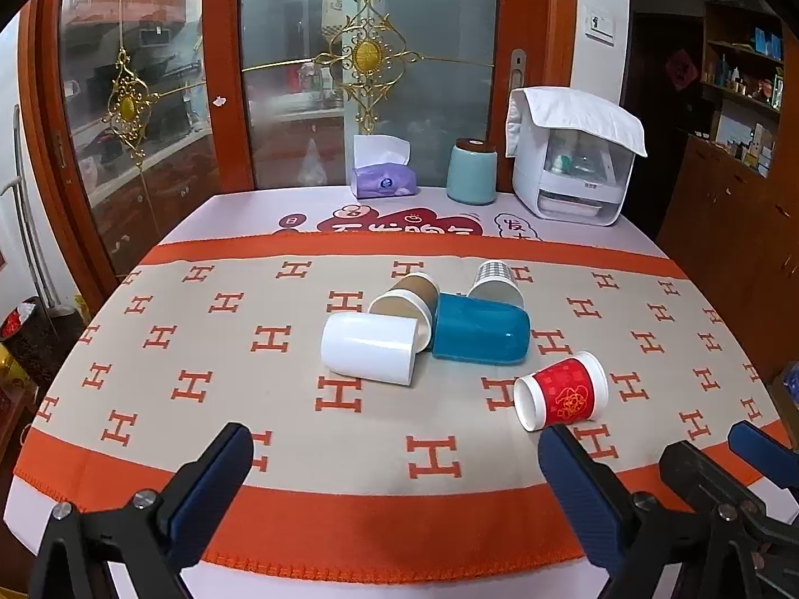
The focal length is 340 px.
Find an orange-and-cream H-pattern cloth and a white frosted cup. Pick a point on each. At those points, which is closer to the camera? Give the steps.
Orange-and-cream H-pattern cloth: at (370, 482), depth ≈ 27.2 cm
White frosted cup: at (367, 346), depth ≈ 32.4 cm
Comparison: 27.2 < 32.4
Closer to the camera: orange-and-cream H-pattern cloth
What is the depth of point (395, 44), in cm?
57.1
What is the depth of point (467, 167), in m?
0.651
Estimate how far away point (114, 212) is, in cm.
97.2
